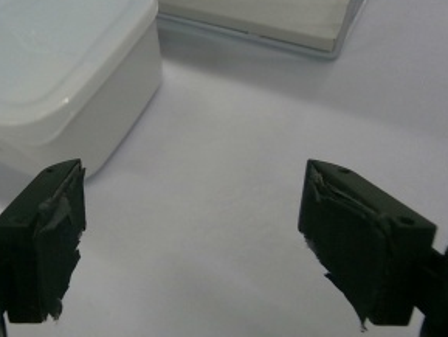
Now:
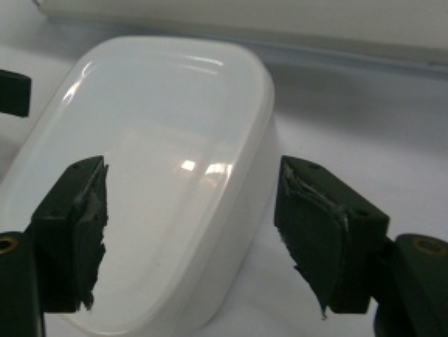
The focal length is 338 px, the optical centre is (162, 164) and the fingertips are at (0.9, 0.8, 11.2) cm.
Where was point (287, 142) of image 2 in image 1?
[168, 74]
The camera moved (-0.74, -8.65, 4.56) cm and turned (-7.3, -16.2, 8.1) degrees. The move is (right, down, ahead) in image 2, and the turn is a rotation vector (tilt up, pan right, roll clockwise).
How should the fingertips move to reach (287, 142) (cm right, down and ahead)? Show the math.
Match in image 1: (168, 74)
Lens distortion: small
Without the rotation = (168, 74) rotated by (7.3, 16.2, -8.1) degrees = (252, 14)
Parallax in y = 14 − 142 = -128 px
Pixels from centre = 14 − 164 = -150 px
Depth = (focal length × move down − pixels from centre × move ahead) / parallax = (338 × (-8.65) − (-150) × 4.56) / (-128) = (-2923.7 − (-684)) / (-128) = -2239.7 / (-128) = 17.5 cm
Right of the camera = (x − centre x) × depth / focal length = (287 − 162) × 17.5 / 338 = 6.5 cm
Down from the camera = (y − centre y) × depth / focal length = (142 − 164) × 17.5 / 338 = -1.1 cm
Offset = (right, down, depth) − fingertips = (6.5, -1.1, 17.5) − (0.9, 0.8, 11.2) = (5.6, -1.9, 6.3) cm
If I closed now, would that point be between the fingertips? no
